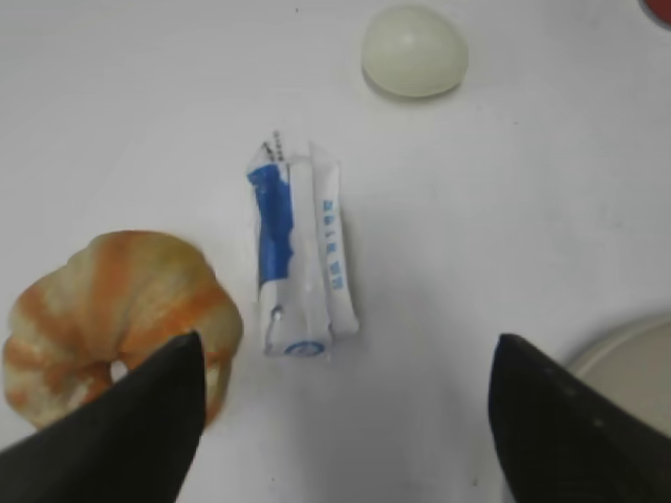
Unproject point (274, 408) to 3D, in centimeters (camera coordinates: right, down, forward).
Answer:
(-3.3, 8.8, 26.6)

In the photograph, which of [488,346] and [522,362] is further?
[488,346]

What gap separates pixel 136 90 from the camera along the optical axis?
0.29 m

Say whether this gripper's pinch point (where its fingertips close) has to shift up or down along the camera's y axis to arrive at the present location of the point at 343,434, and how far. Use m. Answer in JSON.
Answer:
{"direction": "down", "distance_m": 0.069}

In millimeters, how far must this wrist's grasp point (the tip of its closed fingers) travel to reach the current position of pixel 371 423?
163

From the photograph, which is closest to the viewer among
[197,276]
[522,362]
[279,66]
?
[522,362]

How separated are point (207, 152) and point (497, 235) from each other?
170 mm

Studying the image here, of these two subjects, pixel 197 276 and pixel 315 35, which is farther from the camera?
pixel 315 35

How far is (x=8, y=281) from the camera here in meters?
0.27

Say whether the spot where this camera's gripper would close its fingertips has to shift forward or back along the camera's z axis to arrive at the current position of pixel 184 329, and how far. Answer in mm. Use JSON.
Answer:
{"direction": "forward", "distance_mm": 109}

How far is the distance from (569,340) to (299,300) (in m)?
0.19

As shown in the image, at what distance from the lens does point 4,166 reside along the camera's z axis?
275 mm

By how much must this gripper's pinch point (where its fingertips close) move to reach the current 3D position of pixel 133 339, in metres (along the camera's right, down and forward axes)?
(-0.090, 0.011, 0.102)

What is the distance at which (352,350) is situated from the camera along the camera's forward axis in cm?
27.3

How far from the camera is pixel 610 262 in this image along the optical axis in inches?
11.74

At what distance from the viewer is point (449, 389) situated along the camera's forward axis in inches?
10.86

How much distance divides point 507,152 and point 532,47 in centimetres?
7.0

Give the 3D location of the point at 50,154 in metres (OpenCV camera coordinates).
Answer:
(-0.154, -0.044, 0.279)

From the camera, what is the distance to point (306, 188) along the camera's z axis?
0.18 metres

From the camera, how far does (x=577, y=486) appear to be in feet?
0.26

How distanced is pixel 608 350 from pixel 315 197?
7.19 inches

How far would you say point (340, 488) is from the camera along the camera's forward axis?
263 millimetres

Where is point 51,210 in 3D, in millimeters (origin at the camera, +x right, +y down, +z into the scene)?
(-151, -14, 274)

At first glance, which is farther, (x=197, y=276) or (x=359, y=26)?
(x=359, y=26)

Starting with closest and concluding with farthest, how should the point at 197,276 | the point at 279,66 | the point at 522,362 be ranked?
the point at 522,362, the point at 197,276, the point at 279,66

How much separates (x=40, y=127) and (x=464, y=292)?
0.814ft

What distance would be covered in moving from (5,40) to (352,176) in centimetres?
20.5
